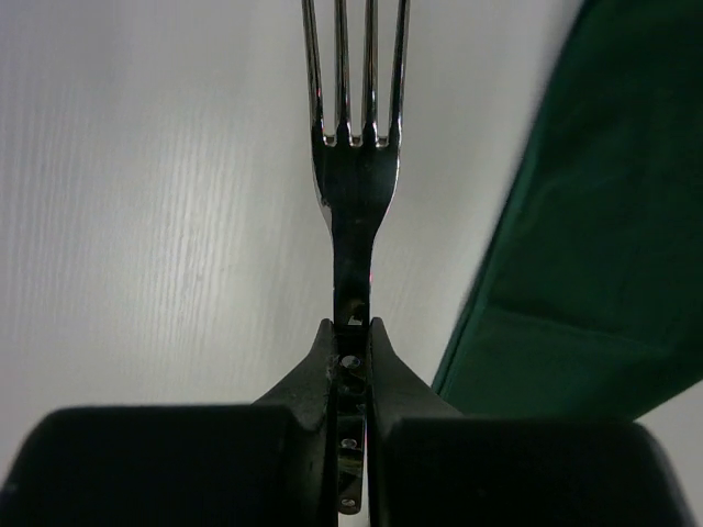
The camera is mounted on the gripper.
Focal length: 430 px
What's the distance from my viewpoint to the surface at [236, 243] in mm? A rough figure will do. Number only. 250
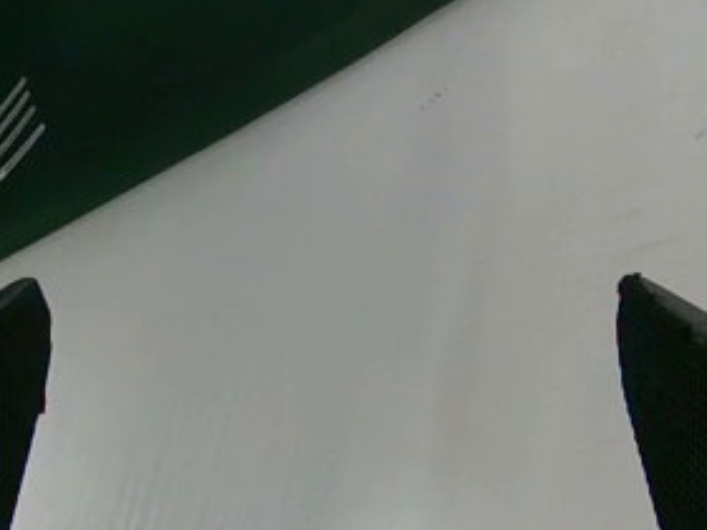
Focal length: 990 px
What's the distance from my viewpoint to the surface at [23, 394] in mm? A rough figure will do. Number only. 138
